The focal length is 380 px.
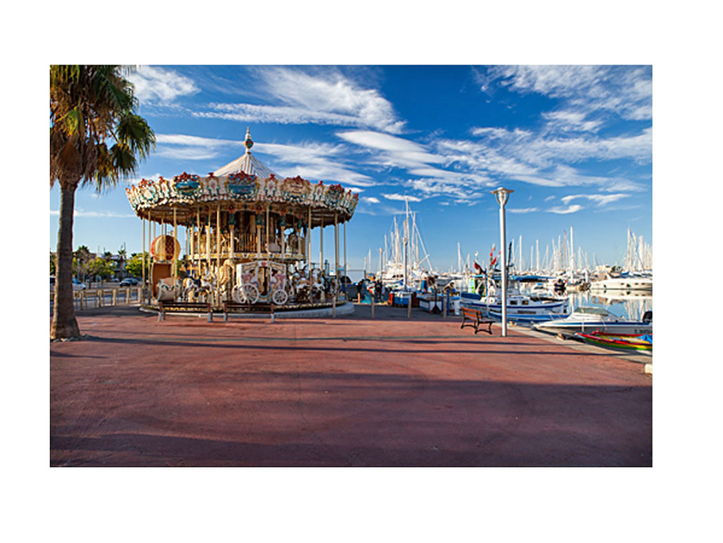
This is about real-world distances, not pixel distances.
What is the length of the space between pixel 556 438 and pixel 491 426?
64cm

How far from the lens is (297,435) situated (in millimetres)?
3927

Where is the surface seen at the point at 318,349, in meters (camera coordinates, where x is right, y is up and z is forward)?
(-0.97, -1.72, 8.43)

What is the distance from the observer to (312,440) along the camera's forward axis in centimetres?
384

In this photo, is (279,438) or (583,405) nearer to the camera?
(279,438)

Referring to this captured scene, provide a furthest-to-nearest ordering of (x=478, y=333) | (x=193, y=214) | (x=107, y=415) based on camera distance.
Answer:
(x=193, y=214) > (x=478, y=333) > (x=107, y=415)

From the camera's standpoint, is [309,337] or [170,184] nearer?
[309,337]

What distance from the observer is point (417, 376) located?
634 centimetres

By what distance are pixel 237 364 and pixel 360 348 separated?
2.80 metres

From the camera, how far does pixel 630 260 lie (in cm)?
6050

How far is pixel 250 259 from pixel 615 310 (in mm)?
36215

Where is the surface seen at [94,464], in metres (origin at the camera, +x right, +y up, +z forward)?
(-2.43, -1.75, 3.42)

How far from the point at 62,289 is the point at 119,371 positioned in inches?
170

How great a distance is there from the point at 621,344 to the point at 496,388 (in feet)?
26.3

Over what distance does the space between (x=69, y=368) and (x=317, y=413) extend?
4.94 metres

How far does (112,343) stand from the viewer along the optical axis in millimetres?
8784

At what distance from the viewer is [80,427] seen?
13.5 feet

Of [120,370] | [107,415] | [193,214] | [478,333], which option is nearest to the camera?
[107,415]

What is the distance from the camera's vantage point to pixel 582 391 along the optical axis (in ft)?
18.5

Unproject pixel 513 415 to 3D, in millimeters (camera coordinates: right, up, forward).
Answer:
(1809, -1720, 4608)

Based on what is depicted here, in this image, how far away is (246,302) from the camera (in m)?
16.4

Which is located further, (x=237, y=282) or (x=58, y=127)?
(x=237, y=282)

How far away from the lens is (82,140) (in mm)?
9089
